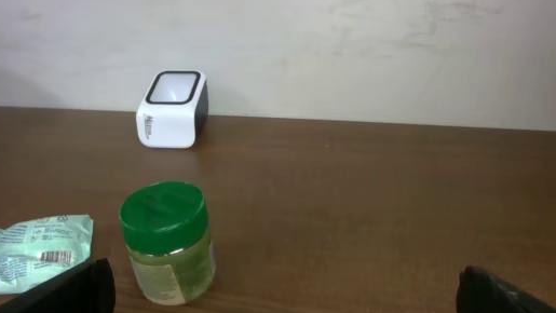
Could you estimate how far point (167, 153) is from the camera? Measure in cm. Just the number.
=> 52.9
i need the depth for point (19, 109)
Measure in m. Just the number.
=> 0.698
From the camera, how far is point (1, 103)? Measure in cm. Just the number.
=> 71.8
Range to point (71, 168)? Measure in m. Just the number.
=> 0.494
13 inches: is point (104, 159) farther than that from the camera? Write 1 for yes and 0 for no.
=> 1
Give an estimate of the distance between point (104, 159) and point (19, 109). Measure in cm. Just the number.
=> 33.6
